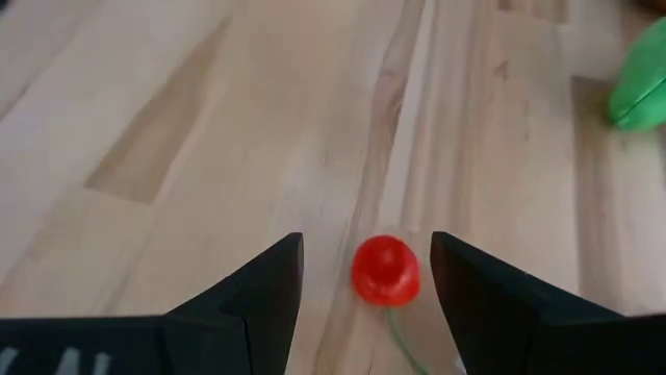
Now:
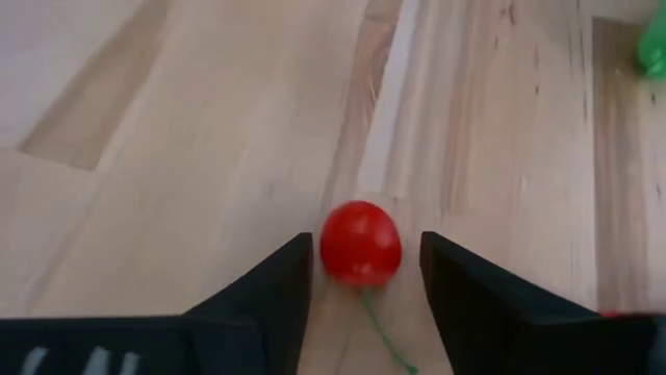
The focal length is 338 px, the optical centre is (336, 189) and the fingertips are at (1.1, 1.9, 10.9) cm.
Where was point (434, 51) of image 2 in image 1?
[440, 103]
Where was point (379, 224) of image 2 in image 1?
[400, 255]
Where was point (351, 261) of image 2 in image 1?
[378, 286]
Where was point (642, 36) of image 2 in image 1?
[612, 93]
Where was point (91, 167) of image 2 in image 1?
[147, 201]
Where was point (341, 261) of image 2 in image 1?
[370, 286]
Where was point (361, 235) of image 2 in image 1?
[386, 264]
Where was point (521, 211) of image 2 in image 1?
[517, 243]
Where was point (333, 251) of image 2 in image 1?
[363, 277]
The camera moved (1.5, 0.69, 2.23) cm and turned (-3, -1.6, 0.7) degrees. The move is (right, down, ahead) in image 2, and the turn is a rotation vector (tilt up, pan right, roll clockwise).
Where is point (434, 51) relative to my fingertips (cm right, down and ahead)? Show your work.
Same point in image 1: (440, 103)
Lens distortion: small
Without the rotation = (440, 103) rotated by (3, 1.6, -0.7) degrees = (451, 82)
Shift in y = 82 - 51 = 31 px
Pixels from centre = 82 - 189 = -107 px
Depth = (focal length * move down - pixels from centre * move ahead) / shift = (338 * 0.69 - (-107) * 2.23) / 31 = (233.22 - (-238.61)) / 31 = 471.83 / 31 = 15.2 cm
Right of the camera = (x - centre x) * depth / focal length = (434 - 336) * 15.2 / 338 = 4.4 cm
Down from the camera = (y - centre y) * depth / focal length = (51 - 189) * 15.2 / 338 = -6.2 cm
From the fingertips = (right, down, depth) - fingertips = (4.4, -6.2, 15.2) - (1.1, 1.9, 10.9) = (3.3, -8.1, 4.3) cm
If I closed now, would that point be between the fingertips? no
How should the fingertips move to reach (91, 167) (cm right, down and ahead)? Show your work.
Same point in image 1: (147, 201)
Lens distortion: small
Without the rotation = (147, 201) rotated by (3, 1.6, -0.7) degrees = (159, 185)
Shift in x = 159 - 91 = 68 px
Pixels from centre = 159 - 336 = -177 px
Depth = (focal length * move right - pixels from centre * move ahead) / shift = (338 * 1.5 - (-177) * 2.23) / 68 = (507 - (-394.71)) / 68 = 901.71 / 68 = 13.3 cm
Right of the camera ~ -9.8 cm
Down from the camera ~ -0.9 cm
From the fingertips = (right, down, depth) - fingertips = (-9.8, -0.9, 13.3) - (1.1, 1.9, 10.9) = (-10.9, -2.8, 2.4) cm
If I closed now, would that point be between the fingertips? no
